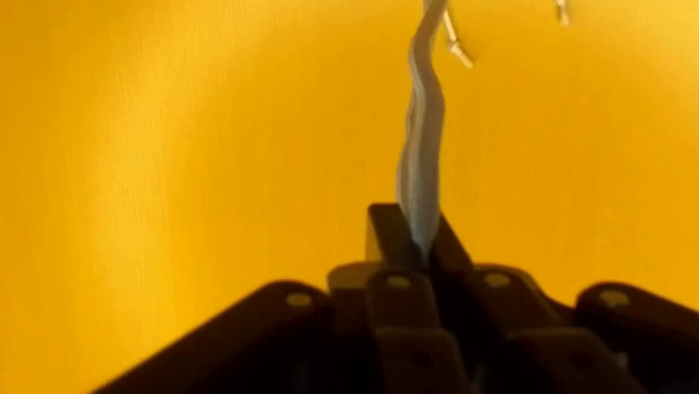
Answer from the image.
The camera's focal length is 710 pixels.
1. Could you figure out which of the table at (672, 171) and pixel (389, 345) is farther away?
the table at (672, 171)
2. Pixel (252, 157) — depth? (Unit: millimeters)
695mm
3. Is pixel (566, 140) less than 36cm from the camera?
no
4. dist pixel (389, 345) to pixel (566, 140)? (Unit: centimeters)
56.7cm
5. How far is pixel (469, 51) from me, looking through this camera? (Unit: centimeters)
61.3cm
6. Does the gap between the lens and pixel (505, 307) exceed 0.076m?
yes
